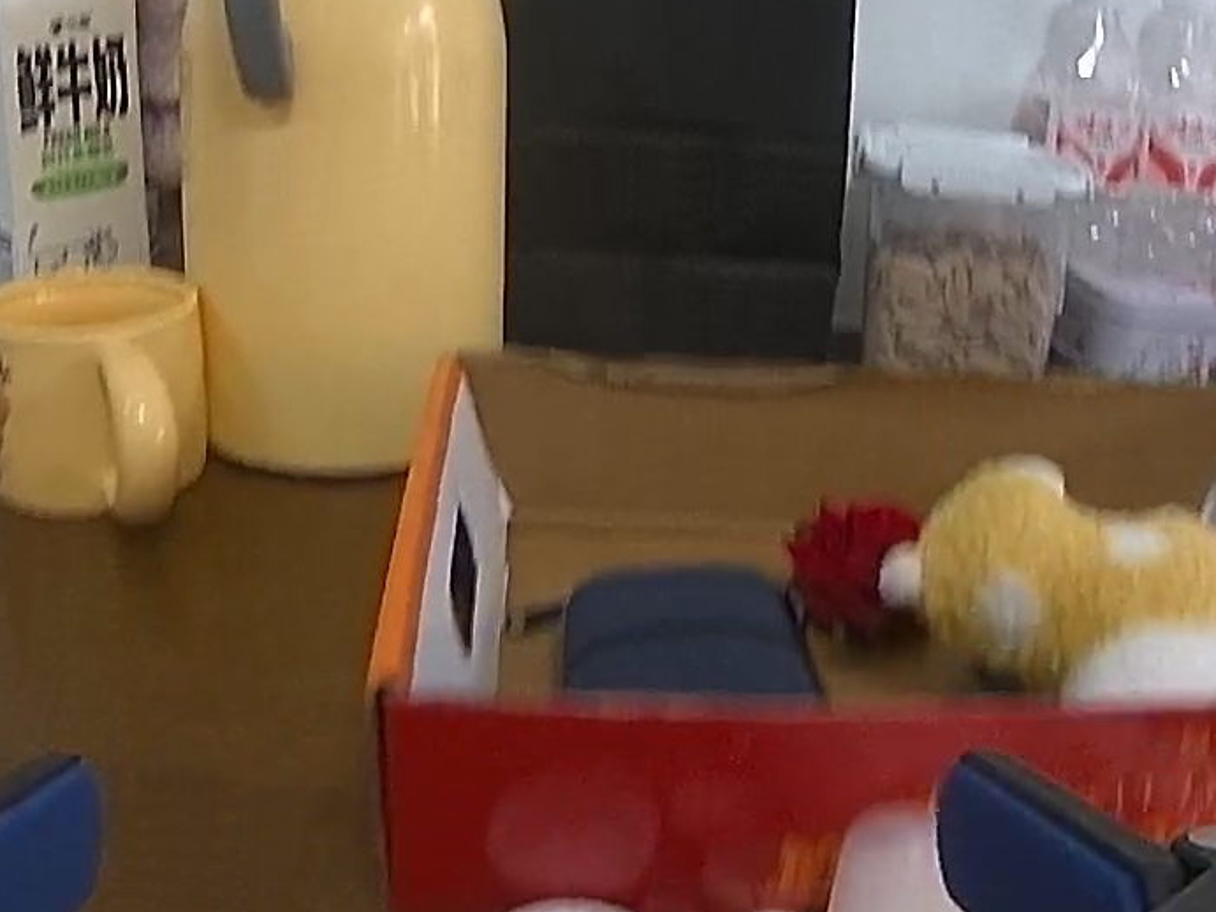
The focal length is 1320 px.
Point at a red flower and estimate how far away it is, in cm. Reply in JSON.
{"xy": [847, 560], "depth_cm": 42.2}
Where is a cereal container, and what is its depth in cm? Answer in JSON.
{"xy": [958, 252], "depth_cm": 62.4}
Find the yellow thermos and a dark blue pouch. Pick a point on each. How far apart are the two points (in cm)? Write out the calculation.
Yellow thermos: pixel (336, 141), depth ≈ 49.3 cm
Dark blue pouch: pixel (680, 634), depth ≈ 36.2 cm
Offset in the image plane ≈ 20.4 cm
Depth offset = 49.3 - 36.2 = 13.1 cm
Total distance = √(offset in the image plane² + depth offset²) = √(20.4² + 13.1²) = 24.2 cm
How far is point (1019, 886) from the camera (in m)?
0.12
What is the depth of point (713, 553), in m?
0.48
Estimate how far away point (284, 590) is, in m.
0.45
